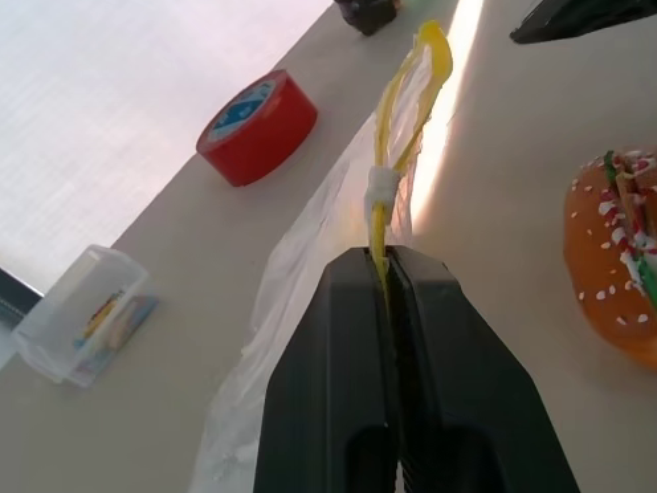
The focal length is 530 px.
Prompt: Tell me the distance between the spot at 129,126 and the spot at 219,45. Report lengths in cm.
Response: 20.3

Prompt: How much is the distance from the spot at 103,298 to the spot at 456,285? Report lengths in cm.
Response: 44.2

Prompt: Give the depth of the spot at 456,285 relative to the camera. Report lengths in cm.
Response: 7.8

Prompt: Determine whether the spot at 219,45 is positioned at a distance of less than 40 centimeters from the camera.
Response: Nope

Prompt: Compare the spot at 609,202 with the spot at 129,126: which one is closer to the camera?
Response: spot at 609,202

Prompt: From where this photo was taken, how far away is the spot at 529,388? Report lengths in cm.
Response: 6.5

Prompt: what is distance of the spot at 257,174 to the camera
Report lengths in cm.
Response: 49.1

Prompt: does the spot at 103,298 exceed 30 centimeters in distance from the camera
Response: Yep

